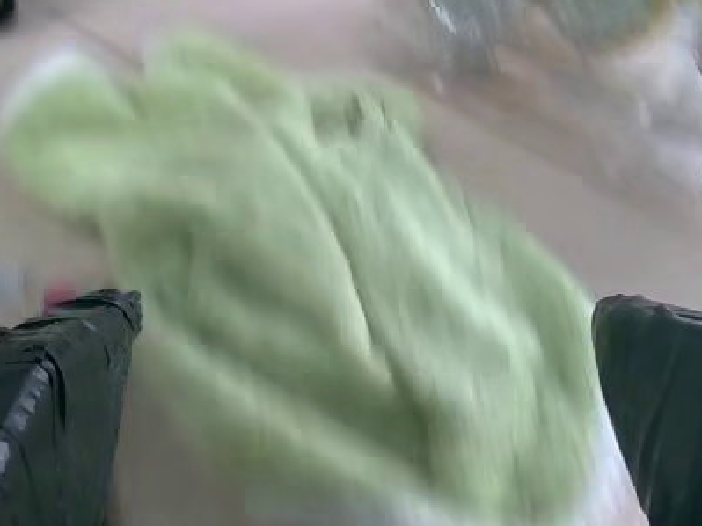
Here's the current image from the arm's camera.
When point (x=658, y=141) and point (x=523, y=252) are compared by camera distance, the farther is point (x=658, y=141).
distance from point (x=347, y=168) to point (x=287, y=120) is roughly 3.0 centimeters
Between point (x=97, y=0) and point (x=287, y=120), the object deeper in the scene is point (x=97, y=0).
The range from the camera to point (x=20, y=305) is 20.1 centimeters.
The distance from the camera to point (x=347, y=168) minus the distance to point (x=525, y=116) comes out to -12.0 centimeters.
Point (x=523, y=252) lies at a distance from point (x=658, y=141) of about 14.1 centimeters.
